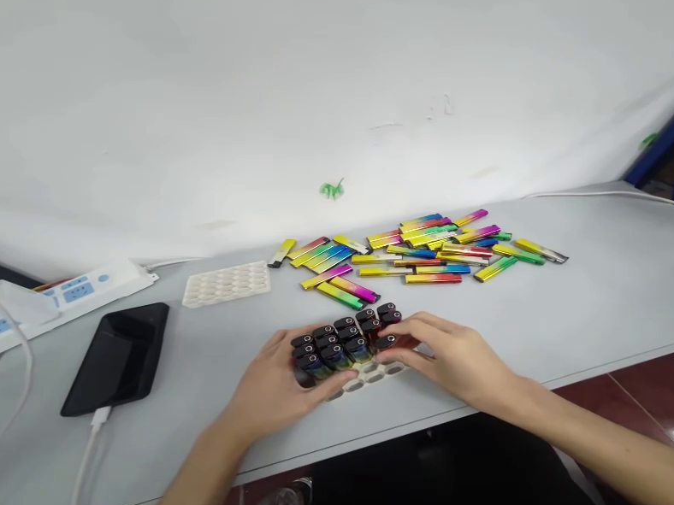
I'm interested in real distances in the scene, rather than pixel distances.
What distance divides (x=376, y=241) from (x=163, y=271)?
0.357 metres

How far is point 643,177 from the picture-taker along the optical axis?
48.8 centimetres

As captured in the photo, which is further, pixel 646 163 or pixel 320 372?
pixel 646 163

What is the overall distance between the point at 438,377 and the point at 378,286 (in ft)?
0.630

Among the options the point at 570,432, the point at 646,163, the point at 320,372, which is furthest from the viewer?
the point at 646,163

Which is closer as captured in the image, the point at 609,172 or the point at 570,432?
the point at 570,432

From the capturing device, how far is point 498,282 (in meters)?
0.352

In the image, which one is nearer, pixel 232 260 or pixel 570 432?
pixel 570 432

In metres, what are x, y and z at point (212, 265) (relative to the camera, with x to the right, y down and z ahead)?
(-0.206, 0.033, 0.515)

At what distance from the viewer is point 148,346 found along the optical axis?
0.383 m

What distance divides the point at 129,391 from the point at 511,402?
1.303 feet

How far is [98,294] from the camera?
46.2cm

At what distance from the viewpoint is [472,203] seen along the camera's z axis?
50.8cm

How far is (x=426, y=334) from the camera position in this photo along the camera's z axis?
0.699 feet

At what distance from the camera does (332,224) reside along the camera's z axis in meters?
0.491

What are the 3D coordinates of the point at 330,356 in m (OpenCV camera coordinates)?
(-0.004, 0.124, 0.242)

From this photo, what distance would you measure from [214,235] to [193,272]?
8.8 cm

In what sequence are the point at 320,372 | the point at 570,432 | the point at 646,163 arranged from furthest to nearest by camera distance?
the point at 646,163, the point at 320,372, the point at 570,432

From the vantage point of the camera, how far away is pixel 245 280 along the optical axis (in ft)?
1.437

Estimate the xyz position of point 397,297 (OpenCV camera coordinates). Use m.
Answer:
(0.085, 0.082, 0.364)

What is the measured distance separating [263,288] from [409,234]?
0.828 ft

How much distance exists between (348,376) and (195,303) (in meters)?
0.275

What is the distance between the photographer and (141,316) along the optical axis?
42.9cm
